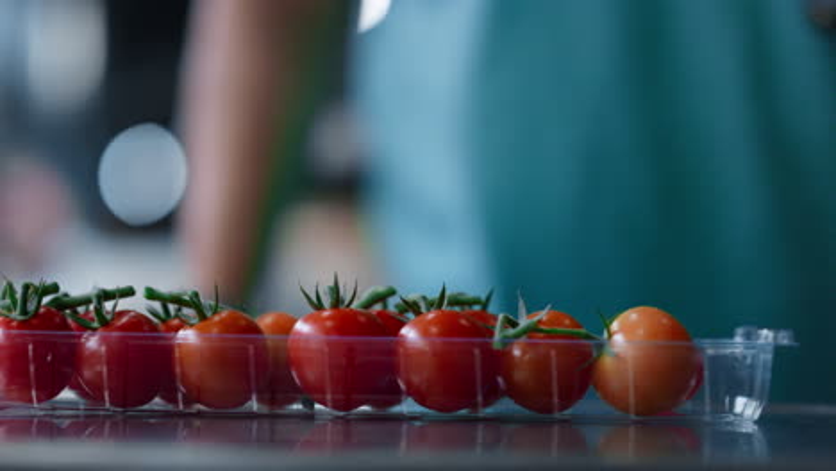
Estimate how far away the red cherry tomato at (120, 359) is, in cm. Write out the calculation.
Endpoints: (121, 309), (121, 408)
True span ~ 3.0 cm
Apparent span = 408 - 309 = 99 px
Focal length ~ 1900 px
Depth = focal length * true span / apparent span = 1900 * 3.0 / 99 = 57.6 cm
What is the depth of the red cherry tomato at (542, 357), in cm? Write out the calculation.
Endpoints: (549, 309), (548, 414)
True span ~ 3.1 cm
Apparent span = sqrt((549 - 548)**2 + (414 - 309)**2) = 105 px
Depth = focal length * true span / apparent span = 1900 * 3.1 / 105 = 56.1 cm
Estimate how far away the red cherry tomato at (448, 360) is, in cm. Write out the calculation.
Endpoints: (446, 309), (446, 413)
True span ~ 3.1 cm
Apparent span = 413 - 309 = 104 px
Depth = focal length * true span / apparent span = 1900 * 3.1 / 104 = 56.6 cm
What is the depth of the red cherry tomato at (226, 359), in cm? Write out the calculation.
Endpoints: (223, 310), (223, 409)
True span ~ 3.0 cm
Apparent span = 409 - 310 = 99 px
Depth = focal length * true span / apparent span = 1900 * 3.0 / 99 = 57.6 cm
